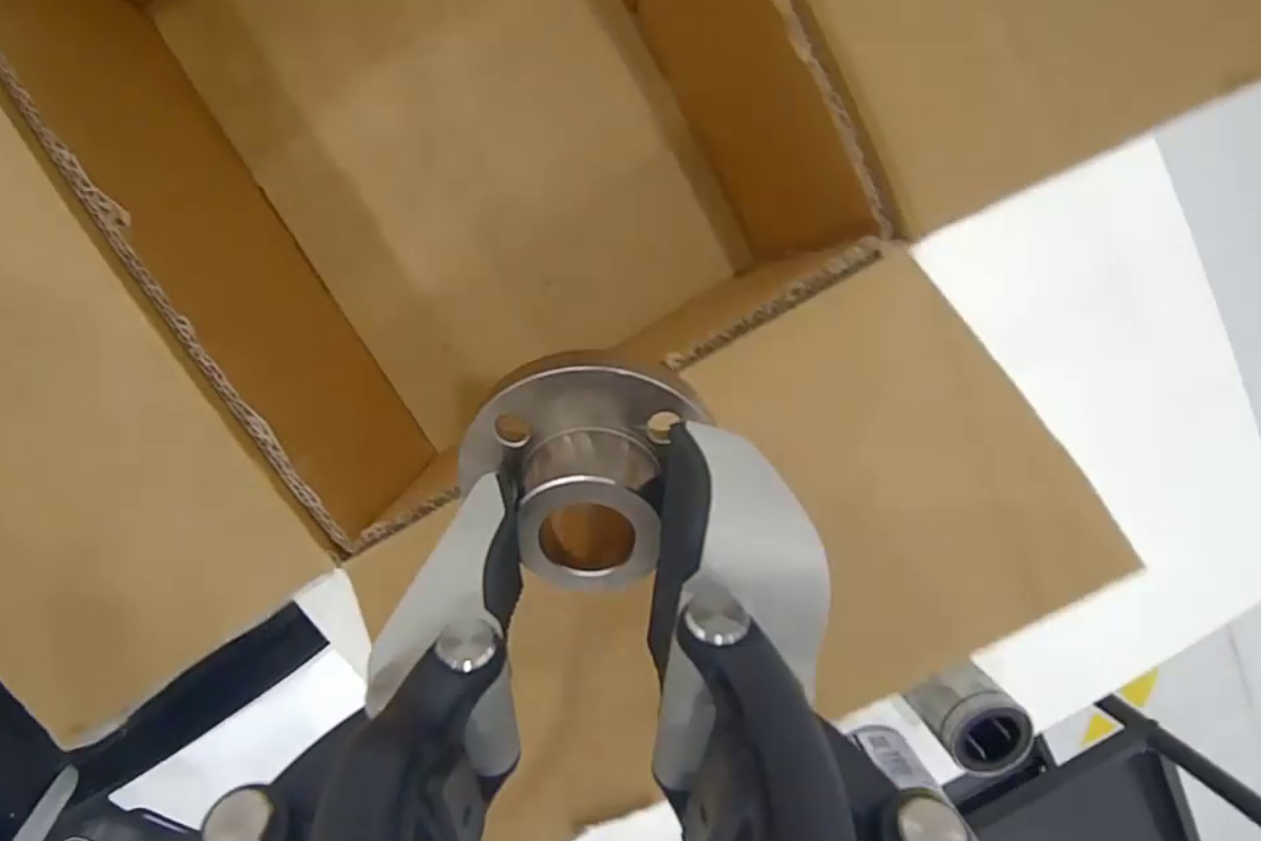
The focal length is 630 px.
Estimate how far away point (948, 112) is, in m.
0.183
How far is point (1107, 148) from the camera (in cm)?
16.9
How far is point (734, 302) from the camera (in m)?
0.266
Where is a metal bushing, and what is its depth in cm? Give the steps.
Position in the image: (569, 427)
Endpoints: (534, 570), (611, 359)
Apparent span = √((611 - 534)² + (570 - 359)²) = 225 px
Actual span ≈ 4.6 cm
Distance from the camera = focal length × actual span / apparent span = 630 × 4.6 / 225 = 12.9 cm
